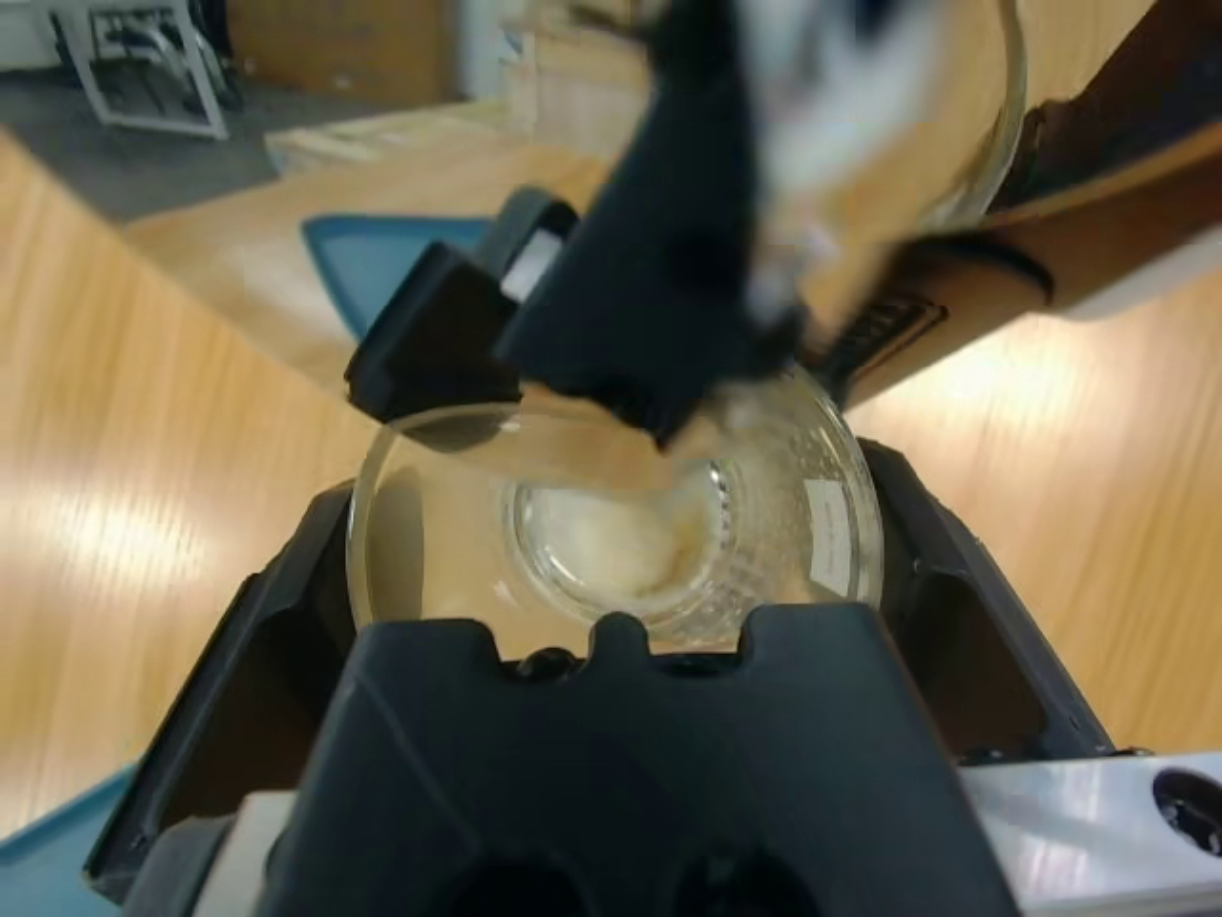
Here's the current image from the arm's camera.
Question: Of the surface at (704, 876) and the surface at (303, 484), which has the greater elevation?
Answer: the surface at (704, 876)

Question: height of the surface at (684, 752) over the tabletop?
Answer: ~138 mm

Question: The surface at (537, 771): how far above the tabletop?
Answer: ~141 mm

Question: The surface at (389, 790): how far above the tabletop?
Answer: ~143 mm

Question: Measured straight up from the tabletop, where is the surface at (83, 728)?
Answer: ~0 mm

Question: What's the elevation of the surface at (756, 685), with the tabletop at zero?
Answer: ~133 mm

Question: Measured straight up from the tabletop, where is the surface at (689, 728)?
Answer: ~137 mm

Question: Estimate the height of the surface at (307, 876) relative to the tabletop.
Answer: ~148 mm

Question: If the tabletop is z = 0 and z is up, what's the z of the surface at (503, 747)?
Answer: ~140 mm

